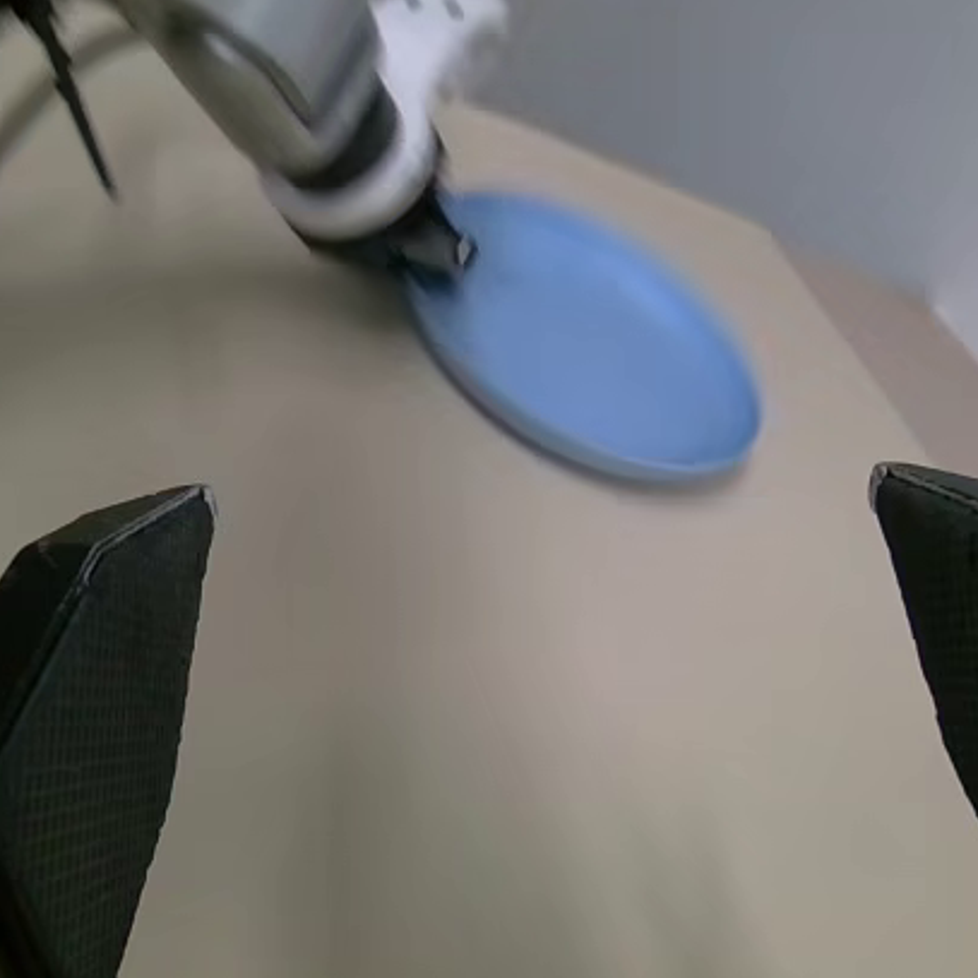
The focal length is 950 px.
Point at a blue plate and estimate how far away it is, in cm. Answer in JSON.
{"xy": [568, 335], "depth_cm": 45.2}
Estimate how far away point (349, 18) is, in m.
0.270
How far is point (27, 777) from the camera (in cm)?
6.1
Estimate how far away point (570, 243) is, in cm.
49.9
